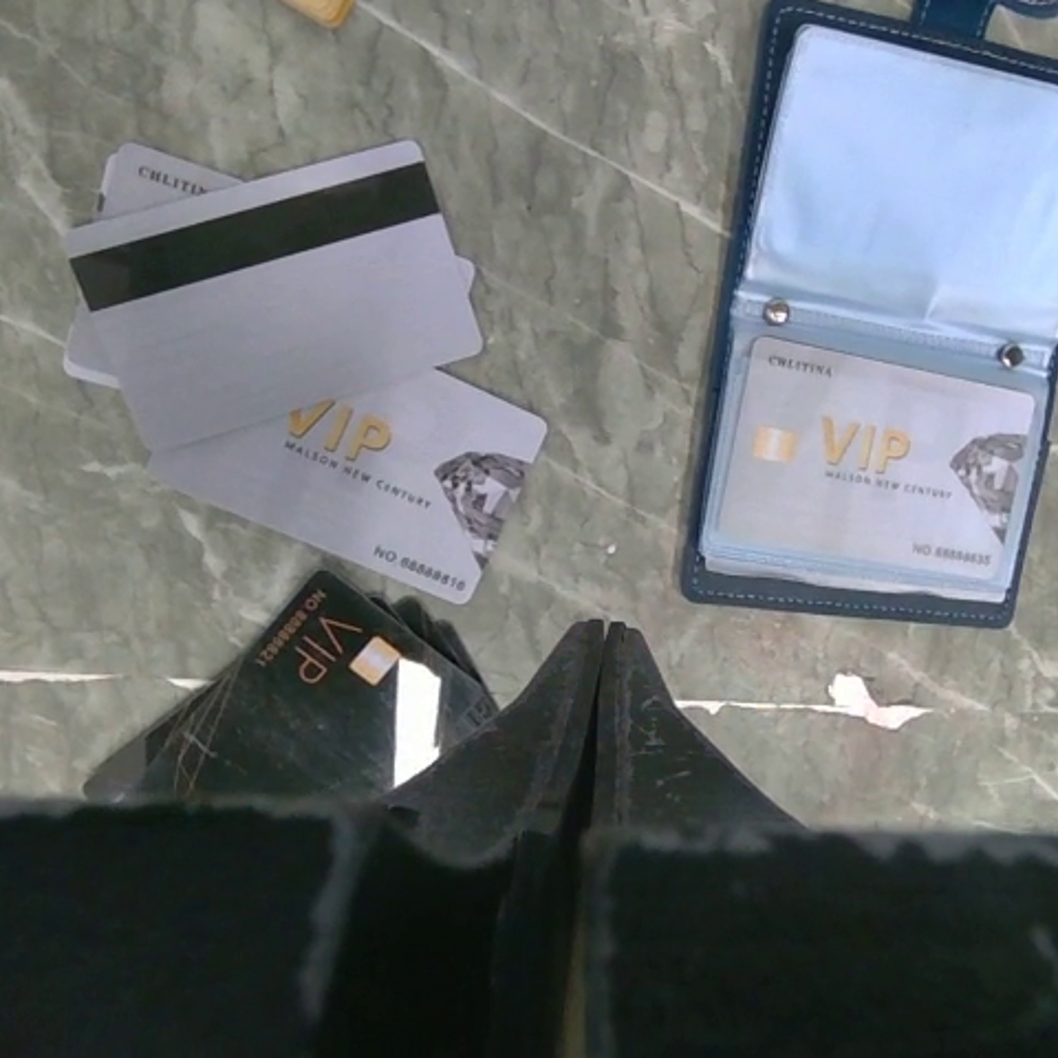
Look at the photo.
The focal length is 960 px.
In this photo, which way should my eyes move to go from the silver-white rectangular card near (880, 446) to the white card near (270, 287), left or right?
Left
Seen from in front of a backlit sign showing this photo, does the white card near (270, 287) appear to the left or right of the silver-white rectangular card near (880, 446)?
Left
Would the navy-blue folding card holder near (951, 307) mostly fit inside a crop of the image's left half?
No
Moving the navy-blue folding card holder near (951, 307) which way, left or right, would make it more off-centre in the picture?
Right
